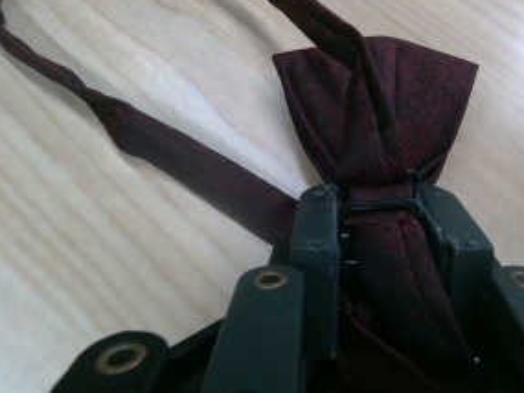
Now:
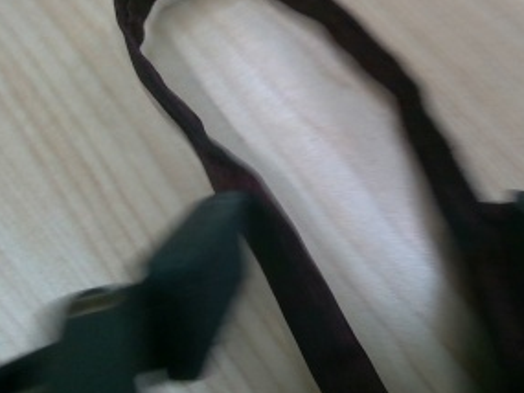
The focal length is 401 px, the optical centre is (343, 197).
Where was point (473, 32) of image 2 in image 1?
out of view
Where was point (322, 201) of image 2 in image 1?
[160, 110]
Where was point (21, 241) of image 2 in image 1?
out of view
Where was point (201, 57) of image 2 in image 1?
out of view
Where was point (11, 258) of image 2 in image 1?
out of view
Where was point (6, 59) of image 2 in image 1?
out of view
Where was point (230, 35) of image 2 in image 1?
out of view
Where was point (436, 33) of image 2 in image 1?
out of view
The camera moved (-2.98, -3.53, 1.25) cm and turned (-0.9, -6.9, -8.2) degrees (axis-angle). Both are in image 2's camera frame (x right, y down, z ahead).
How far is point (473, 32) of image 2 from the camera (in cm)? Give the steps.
Same point in image 1: out of view, so can't triangulate
Depth ≈ 12.7 cm
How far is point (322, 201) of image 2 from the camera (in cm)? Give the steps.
Same point in image 1: (160, 110)
Lens distortion: small
With the camera's turn undone = (160, 110) rotated by (0.9, 6.9, 8.2) degrees = (229, 86)
Shift in y = 86 − 201 = -115 px
Pixels from centre = 86 − 197 = -111 px
Depth = (focal length × move down − pixels from centre × move ahead) / shift = (401 × (-3.53) − (-111) × 1.25) / (-115) = (-1415.53 − (-138.75)) / (-115) = -1276.78 / (-115) = 11.1 cm
